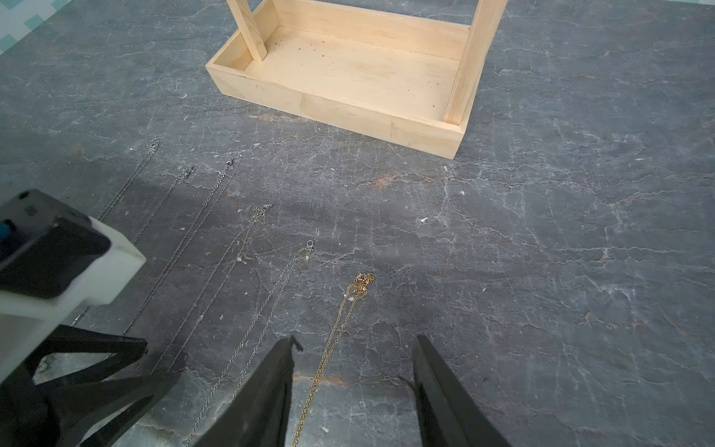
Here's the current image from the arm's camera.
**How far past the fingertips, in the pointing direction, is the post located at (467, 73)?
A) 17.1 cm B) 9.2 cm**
A

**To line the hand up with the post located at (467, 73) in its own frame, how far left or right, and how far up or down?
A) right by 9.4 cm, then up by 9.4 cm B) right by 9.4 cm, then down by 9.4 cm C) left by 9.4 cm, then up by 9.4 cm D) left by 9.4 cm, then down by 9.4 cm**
A

